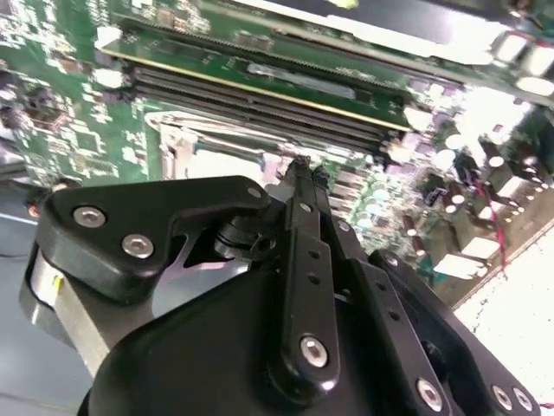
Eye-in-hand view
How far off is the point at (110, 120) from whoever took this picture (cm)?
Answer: Estimated at 20 cm.
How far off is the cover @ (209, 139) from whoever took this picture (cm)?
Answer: Estimated at 20 cm.
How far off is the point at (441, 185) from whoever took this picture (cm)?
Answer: Estimated at 19 cm.
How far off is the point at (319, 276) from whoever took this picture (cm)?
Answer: Estimated at 8 cm.
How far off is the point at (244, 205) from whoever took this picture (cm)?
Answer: Estimated at 11 cm.
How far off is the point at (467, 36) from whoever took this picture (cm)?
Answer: Estimated at 8 cm.
